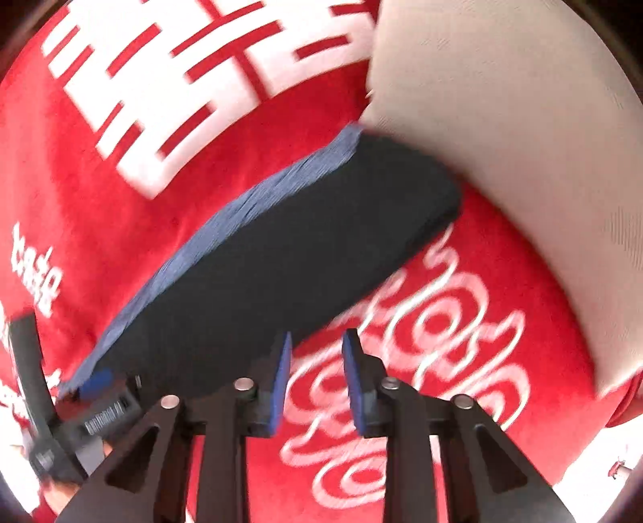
Identify whichever of the surface at (x=371, y=431) and the surface at (x=297, y=250) lies farther from the camera. Answer in a sentence. Answer: The surface at (x=297, y=250), it's more distant.
Distance from the surface at (x=371, y=431) to the beige cushion at (x=502, y=141) in millimeters? Answer in a sentence. Answer: The distance is about 187 millimeters.
Out of the beige cushion at (x=502, y=141) and the surface at (x=485, y=180), which one is the farther away? Answer in a sentence. Answer: I'd go with the surface at (x=485, y=180).
How much distance separates the camera from the surface at (x=314, y=266) in millimeters? Tell me briefly. Answer: Looks like 174 millimeters.
